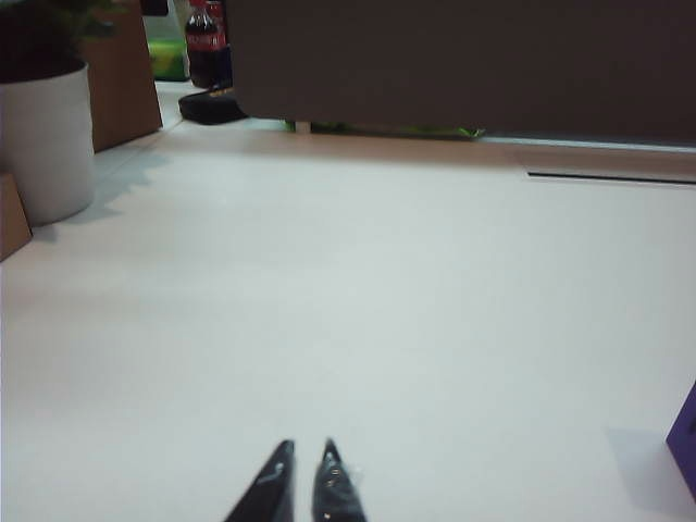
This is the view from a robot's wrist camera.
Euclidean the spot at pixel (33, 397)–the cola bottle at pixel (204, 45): 80.6 centimeters
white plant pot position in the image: (44, 143)
